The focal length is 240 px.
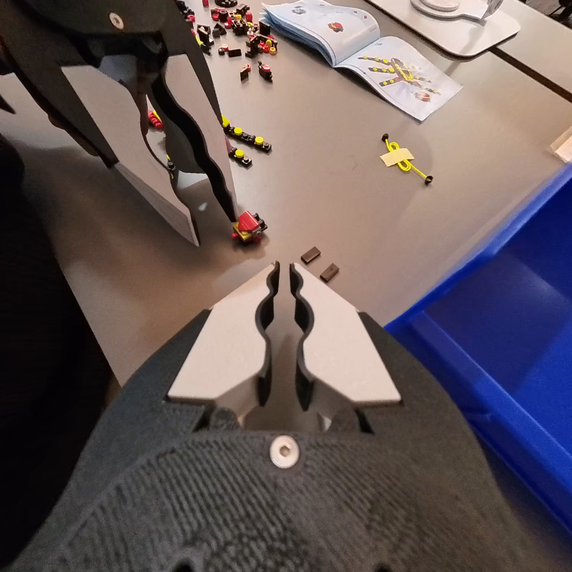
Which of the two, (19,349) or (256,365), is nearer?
(256,365)

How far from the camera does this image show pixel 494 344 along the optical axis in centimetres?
18.5

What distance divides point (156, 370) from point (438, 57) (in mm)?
485

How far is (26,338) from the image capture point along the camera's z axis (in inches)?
5.93

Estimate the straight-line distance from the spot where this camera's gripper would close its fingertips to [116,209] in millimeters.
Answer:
163

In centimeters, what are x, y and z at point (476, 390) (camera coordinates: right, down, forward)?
(9.7, 5.3, 12.2)

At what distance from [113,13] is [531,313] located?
334mm

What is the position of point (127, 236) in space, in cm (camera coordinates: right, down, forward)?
(-13.0, -4.1, 19.7)

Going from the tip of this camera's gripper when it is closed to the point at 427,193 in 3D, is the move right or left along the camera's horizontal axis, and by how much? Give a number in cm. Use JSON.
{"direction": "right", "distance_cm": 14.0}

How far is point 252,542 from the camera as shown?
3.9 cm

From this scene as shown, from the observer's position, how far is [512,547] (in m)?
0.041

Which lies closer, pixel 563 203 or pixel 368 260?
pixel 368 260

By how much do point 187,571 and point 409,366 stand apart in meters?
0.067

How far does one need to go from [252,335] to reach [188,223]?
0.109 meters

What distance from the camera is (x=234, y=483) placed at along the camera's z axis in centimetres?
4.5

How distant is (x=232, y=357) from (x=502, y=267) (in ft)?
0.820

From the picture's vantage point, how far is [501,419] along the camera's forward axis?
118 mm

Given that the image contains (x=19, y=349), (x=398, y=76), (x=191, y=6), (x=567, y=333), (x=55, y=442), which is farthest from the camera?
(x=191, y=6)

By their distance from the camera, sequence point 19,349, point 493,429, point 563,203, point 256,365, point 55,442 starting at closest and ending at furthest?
point 256,365 → point 493,429 → point 19,349 → point 55,442 → point 563,203

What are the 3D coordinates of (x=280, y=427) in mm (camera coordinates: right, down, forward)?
(-4, 92, 156)

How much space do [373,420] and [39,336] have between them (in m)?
0.208

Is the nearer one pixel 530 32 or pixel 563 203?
pixel 563 203

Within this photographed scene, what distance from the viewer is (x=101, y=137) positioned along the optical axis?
0.396 ft

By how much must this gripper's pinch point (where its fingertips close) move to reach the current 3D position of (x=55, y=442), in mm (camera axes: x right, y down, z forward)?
(-161, 124, 15)

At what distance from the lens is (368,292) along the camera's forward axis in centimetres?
19.5

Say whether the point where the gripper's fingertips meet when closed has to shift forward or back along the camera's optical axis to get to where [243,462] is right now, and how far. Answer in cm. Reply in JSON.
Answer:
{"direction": "back", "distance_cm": 10.4}

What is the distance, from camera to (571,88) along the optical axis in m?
0.318
